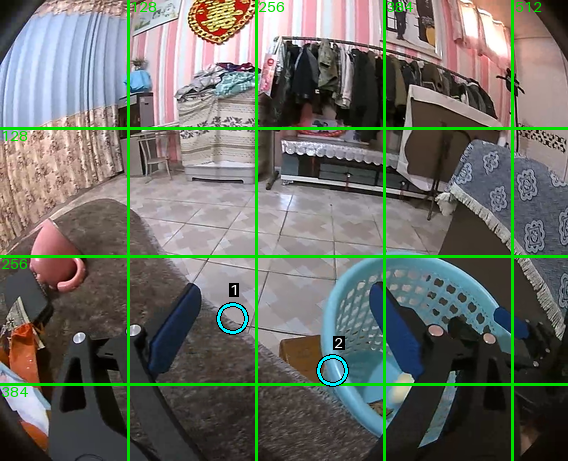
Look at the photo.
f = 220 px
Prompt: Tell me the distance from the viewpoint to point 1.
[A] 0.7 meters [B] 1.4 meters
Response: [A]

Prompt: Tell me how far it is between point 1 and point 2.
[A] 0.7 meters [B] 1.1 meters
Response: [A]

